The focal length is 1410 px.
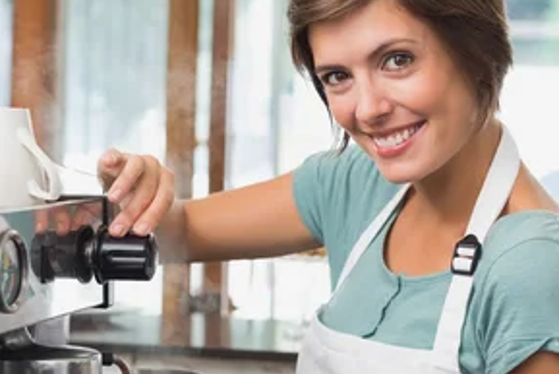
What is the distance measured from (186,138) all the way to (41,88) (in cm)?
28

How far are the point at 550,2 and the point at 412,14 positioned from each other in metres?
2.00

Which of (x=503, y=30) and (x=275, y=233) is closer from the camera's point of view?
(x=503, y=30)

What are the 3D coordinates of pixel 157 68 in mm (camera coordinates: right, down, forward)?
(-232, -225, 2714)

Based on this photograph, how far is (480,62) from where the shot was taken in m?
1.32

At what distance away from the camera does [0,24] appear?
10.8 feet

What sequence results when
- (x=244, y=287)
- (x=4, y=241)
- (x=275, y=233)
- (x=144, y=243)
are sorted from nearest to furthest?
1. (x=4, y=241)
2. (x=144, y=243)
3. (x=275, y=233)
4. (x=244, y=287)

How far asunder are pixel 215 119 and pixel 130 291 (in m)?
0.36

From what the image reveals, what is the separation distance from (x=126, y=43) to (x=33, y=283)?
174 centimetres

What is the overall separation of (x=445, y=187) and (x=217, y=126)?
50.7 inches

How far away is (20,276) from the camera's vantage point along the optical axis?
1.02m

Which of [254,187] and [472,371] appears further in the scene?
[254,187]

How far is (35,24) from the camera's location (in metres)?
2.66

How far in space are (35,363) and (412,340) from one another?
0.39 m

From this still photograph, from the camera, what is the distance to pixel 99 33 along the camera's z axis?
274cm

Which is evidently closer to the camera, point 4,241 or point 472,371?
point 4,241

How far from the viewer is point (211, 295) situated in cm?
262

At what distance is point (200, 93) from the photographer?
2.68 meters

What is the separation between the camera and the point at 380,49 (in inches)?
50.6

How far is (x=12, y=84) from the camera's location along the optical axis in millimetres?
2645

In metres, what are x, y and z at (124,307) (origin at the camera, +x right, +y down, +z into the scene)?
(-0.29, 0.23, 2.66)

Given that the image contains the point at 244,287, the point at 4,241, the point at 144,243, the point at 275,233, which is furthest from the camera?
the point at 244,287

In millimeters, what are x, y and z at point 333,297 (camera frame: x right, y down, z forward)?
(58, 117, 1496)
